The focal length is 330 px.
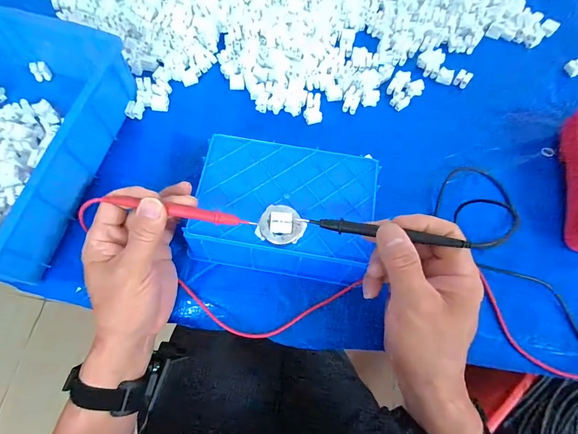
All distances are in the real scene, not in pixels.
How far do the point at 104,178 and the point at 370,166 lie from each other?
0.31 meters

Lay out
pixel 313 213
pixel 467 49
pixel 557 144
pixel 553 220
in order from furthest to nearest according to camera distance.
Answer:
pixel 467 49
pixel 557 144
pixel 553 220
pixel 313 213

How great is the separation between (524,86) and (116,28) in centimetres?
59.3

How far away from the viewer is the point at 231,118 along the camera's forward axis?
44.4 centimetres

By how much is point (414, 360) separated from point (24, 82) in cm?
56.5

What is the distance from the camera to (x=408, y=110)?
0.46 meters

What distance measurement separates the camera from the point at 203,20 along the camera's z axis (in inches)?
18.82

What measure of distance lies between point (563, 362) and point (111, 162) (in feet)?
1.82

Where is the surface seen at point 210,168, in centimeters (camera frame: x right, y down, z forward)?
(-8.1, -4.9, 33.7)

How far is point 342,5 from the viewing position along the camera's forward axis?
1.701ft

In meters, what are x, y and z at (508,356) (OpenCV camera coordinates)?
(0.228, 0.146, 0.344)

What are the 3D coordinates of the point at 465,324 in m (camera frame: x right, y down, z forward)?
(0.136, 0.083, 0.254)

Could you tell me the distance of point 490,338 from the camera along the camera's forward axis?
357 mm

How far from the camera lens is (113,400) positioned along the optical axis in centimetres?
29.0

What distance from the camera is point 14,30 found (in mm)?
408

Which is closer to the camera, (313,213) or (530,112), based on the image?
(313,213)

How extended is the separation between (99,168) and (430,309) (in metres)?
0.39

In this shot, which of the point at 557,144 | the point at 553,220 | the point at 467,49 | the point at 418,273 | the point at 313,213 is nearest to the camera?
the point at 418,273

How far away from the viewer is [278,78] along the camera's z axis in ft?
1.48

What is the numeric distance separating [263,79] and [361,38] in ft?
0.56

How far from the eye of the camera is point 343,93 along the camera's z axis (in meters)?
0.46

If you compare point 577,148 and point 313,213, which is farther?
point 577,148

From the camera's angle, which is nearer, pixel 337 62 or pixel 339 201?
pixel 339 201
